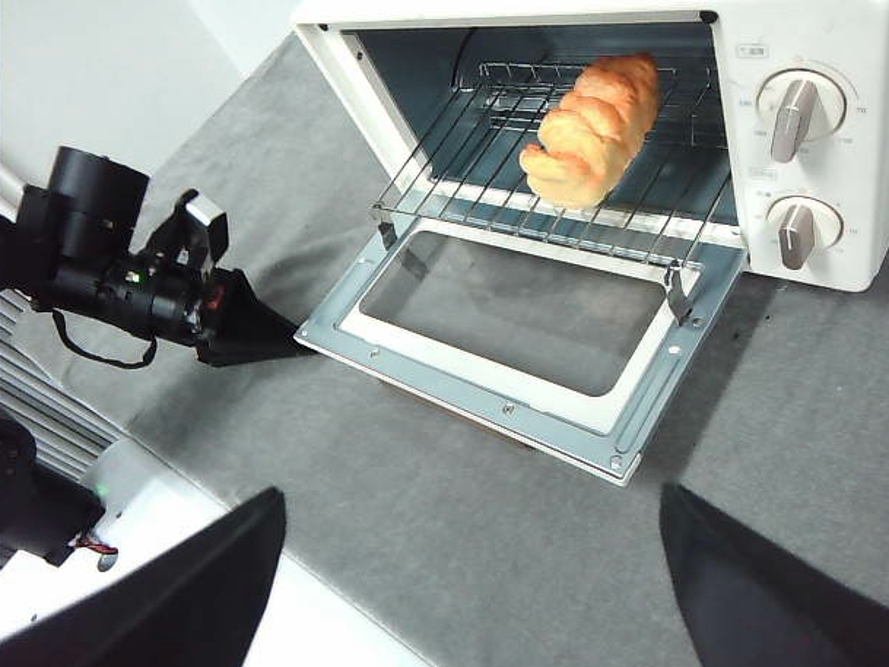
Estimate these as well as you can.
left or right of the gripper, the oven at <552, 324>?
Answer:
right
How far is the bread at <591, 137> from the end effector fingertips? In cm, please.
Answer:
~30.9cm
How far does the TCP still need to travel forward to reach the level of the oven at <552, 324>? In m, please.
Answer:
~0.345m
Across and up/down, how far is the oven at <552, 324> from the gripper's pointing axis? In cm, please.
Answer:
right by 5.8cm / down by 8.4cm
